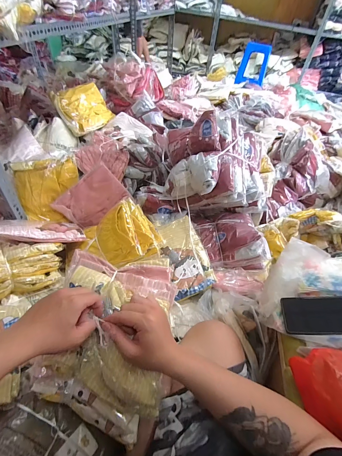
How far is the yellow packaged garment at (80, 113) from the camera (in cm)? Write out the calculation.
Edges: (70, 87), (97, 130)
Actual span ≈ 23.2 cm
Apparent span = √((97 - 70)² + (130 - 87)²) = 51 px
Focal length ≈ 240 px
Distance from the camera = focal length · actual span / apparent span = 240 · 23.2 / 51 = 109.2 cm
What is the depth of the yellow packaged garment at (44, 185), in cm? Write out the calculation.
Edges: (13, 178), (79, 178)
Actual span ≈ 23.7 cm
Apparent span = 79 - 13 = 66 px
Distance from the camera = focal length · actual span / apparent span = 240 · 23.7 / 66 = 86.2 cm
